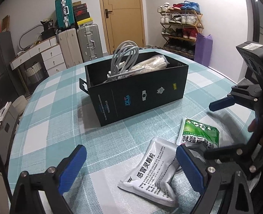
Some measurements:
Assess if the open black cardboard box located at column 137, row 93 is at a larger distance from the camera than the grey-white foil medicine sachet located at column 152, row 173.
yep
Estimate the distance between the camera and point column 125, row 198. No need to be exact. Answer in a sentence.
The camera is 4 inches from point column 125, row 198.
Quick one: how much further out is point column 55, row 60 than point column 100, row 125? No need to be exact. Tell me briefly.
By about 49 inches.
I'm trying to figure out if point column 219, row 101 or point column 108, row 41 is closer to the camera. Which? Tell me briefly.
Point column 219, row 101, it seems.
